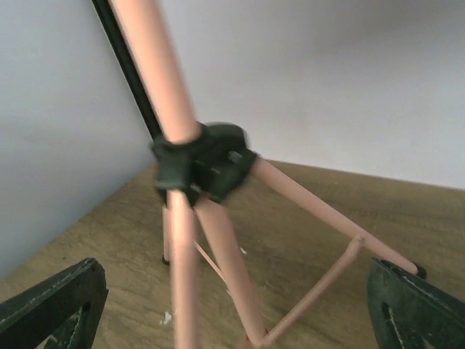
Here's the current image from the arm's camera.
**Question:** find the forward offset of the tripod leg seen at (212, 214) from the fingertips along the gripper's pointing direction
Answer in centimetres.
**Answer:** 8.0

**Question:** Give the two-axis move, ignoring depth, that centers the gripper on the stand seen at (205, 160). Answer in centimetres. Use signs: + is left and down.
**Answer:** (1.5, -1.6)

**Question:** How far ahead along the tool axis is the stand seen at (205, 160) from the TCP (centimetres)?
**Answer:** 6.4

**Question:** how far left or right do the fingers have to go to be in line with the tripod leg seen at (212, 214)
Answer in centimetres. Count left as positive.
**Answer:** 1.4

